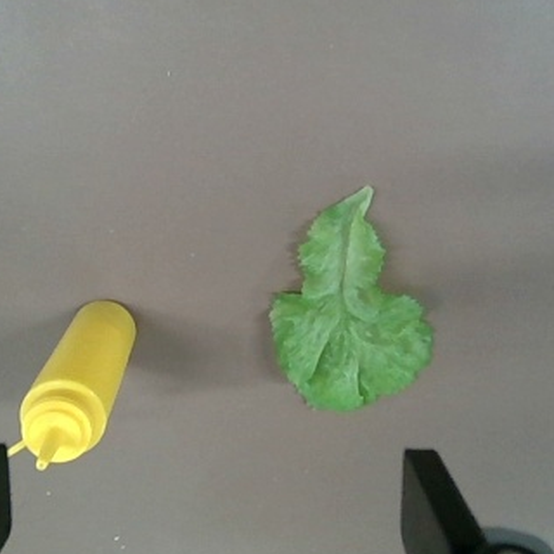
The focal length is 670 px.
- Suppose the yellow squeeze bottle at (70, 399) gets packed so it sits right over the leaf at (354, 345). In the photo, does the yellow squeeze bottle at (70, 399) move left or right?
= right
- Of the two upright gridlines in a rule-of-thirds overlay, which one, right or left, is more distant from the yellow squeeze bottle at (70, 399)?
= right
- If the gripper swept sideways toward the leaf at (354, 345), which of its sides, left or right, would the gripper reach last, as seen from the camera?
= right
